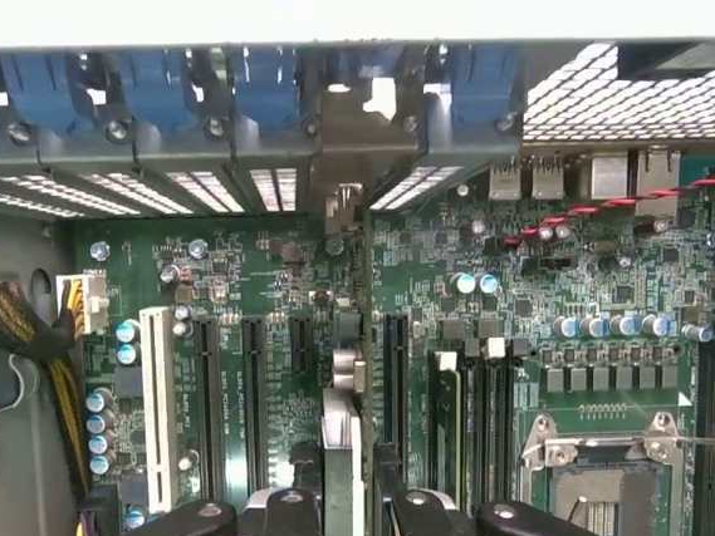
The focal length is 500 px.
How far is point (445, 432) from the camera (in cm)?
20.1
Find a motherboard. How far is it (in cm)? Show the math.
Pixel: (537, 326)
Opposite edges: (85, 354), (699, 381)
Span in pixels = √((699 − 85)² + (381 − 354)²) = 615 px
True span ≈ 27.5 cm
Distance = focal length × true span ÷ span in pixels = 500 × 27.5 ÷ 615 = 22.4 cm
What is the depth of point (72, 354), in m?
0.20
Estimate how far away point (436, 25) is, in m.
0.06
